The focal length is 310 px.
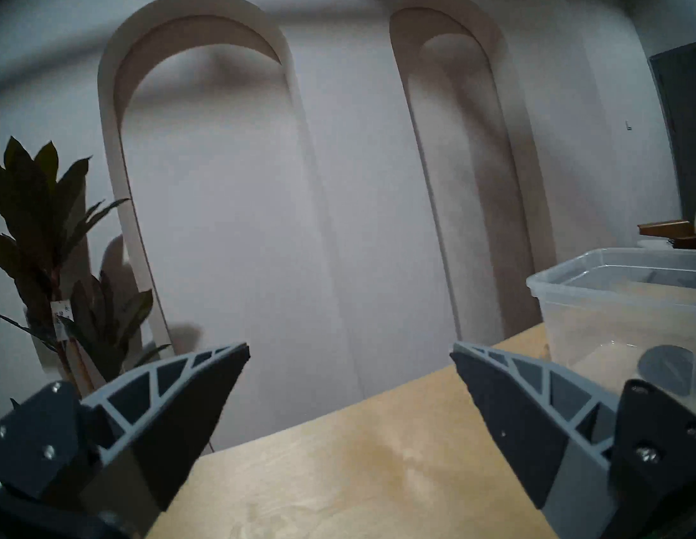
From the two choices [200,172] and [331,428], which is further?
[200,172]

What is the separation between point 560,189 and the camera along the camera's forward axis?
172.5 cm

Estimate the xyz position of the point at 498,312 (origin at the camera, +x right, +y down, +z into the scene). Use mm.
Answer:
(948, 272, 1875)

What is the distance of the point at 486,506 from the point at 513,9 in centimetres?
250.1

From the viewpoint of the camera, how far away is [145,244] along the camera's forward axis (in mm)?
1297

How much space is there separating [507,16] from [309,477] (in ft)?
8.018

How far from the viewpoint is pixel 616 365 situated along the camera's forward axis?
0.316 metres

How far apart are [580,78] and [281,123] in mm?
2090

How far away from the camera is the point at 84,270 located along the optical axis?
3.459ft

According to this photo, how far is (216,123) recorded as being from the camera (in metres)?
1.345

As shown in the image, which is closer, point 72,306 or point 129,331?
point 72,306

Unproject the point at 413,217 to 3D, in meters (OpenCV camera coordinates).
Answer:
(0.312, -0.247, 1.444)

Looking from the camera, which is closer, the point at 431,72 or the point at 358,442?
the point at 358,442

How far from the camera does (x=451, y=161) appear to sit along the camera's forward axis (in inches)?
68.04

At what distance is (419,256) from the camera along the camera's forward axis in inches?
57.62

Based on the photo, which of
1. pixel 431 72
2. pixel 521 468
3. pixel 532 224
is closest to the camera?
pixel 521 468

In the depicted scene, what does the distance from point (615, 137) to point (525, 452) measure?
11.397 feet

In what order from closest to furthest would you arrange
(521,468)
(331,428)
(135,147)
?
(521,468) < (331,428) < (135,147)

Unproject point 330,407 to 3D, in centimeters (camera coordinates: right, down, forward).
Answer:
(-9.4, 71.4, 157.0)

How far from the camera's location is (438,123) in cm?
169.6

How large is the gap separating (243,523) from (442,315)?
1.340 metres

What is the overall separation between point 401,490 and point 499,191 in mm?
1894

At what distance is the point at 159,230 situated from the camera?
4.298ft
